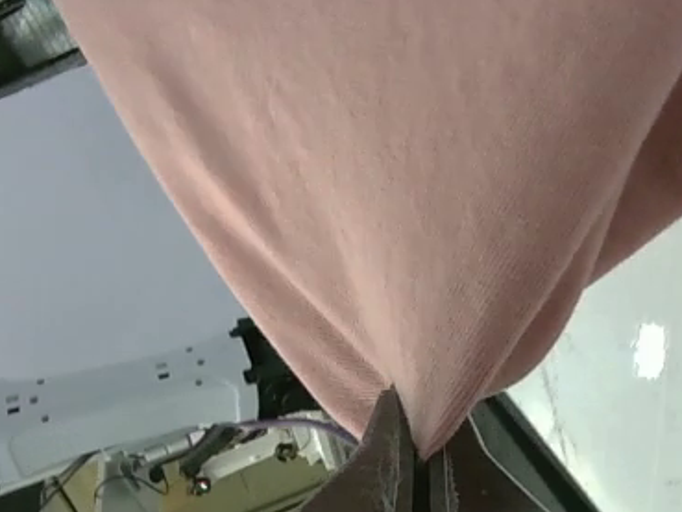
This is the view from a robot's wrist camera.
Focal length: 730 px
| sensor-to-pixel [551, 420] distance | 0.399m |
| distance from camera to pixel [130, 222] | 0.867m |
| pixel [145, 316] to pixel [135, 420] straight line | 0.374m |
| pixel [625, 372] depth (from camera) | 0.299m |
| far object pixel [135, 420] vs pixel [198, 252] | pixel [198, 252] |
